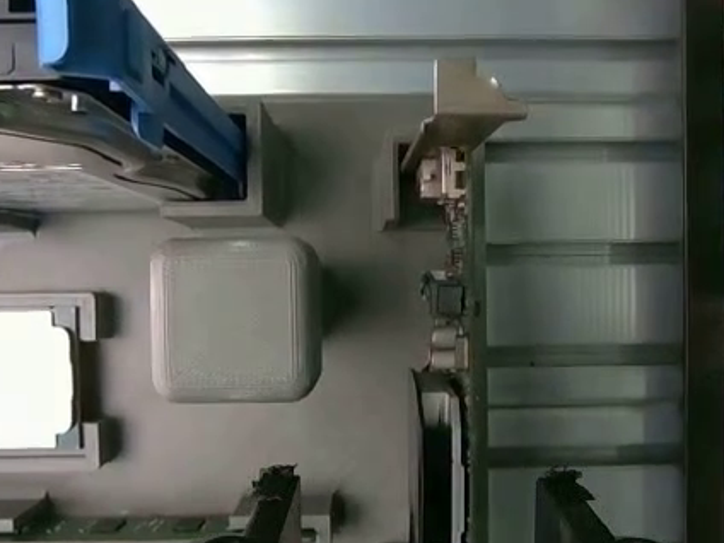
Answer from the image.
nearest to cam (pixel (391,36)|the hard drive at (7,134)): the hard drive at (7,134)
far object the tray at (349,304) vs pixel (437,465): the tray at (349,304)
depth to the square grey block at (234,315): 116 millimeters
the memory stick at (93,525) depth: 249 millimeters
pixel (301,120) camera distance: 260 millimeters
nearer of the processor at (14,376) and the gpu at (437,439): the gpu
Distance (the square grey block at (234,315), the hard drive at (7,134)): 52 millimeters
